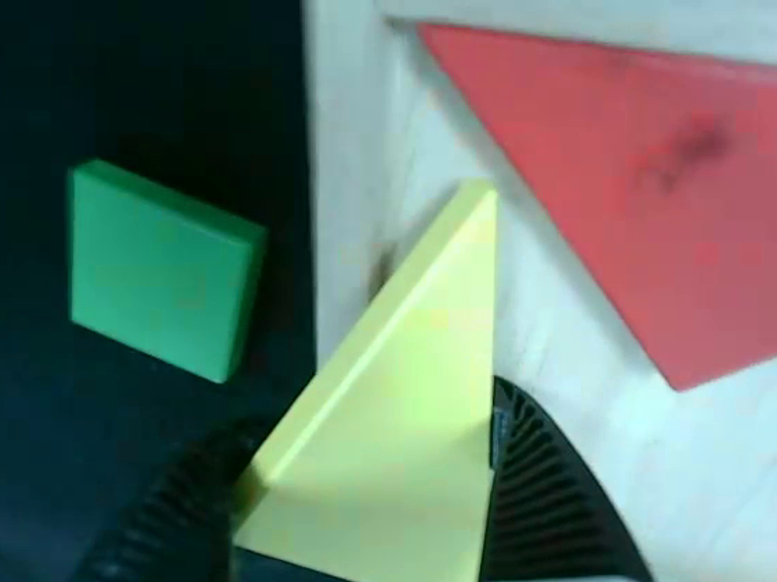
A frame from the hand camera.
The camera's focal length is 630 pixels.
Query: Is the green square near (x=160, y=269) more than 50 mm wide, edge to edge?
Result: nope
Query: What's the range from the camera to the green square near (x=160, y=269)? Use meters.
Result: roughly 0.117 m
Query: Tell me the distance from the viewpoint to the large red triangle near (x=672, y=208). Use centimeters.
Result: roughly 9.0 cm
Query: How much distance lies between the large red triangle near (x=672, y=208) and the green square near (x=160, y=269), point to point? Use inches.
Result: roughly 3.4 in
